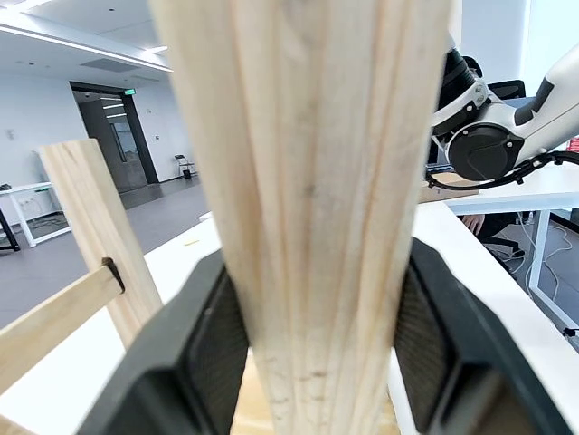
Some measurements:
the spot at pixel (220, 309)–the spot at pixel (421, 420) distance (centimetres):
5.4
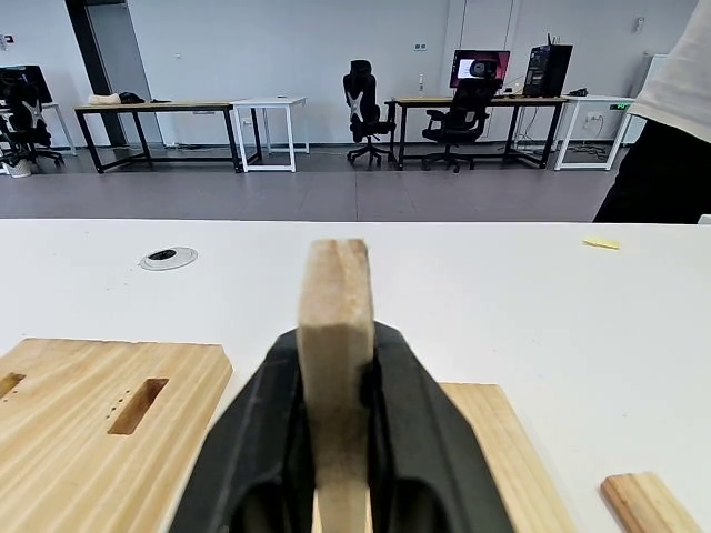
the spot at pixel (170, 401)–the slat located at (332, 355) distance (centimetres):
10.8
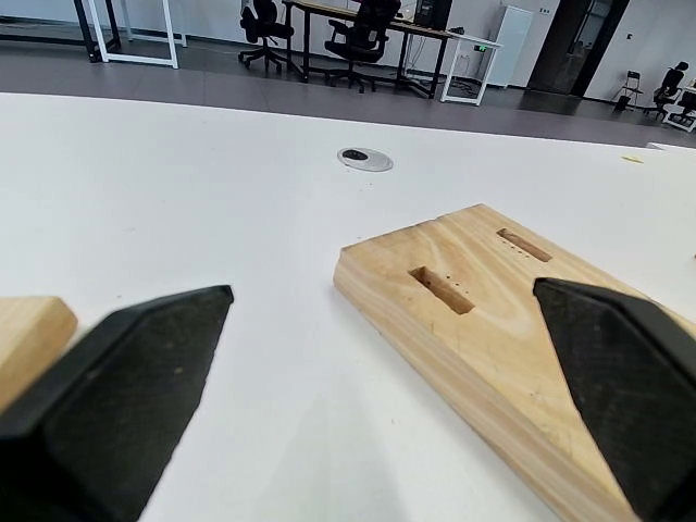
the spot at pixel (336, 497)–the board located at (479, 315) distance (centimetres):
9.9
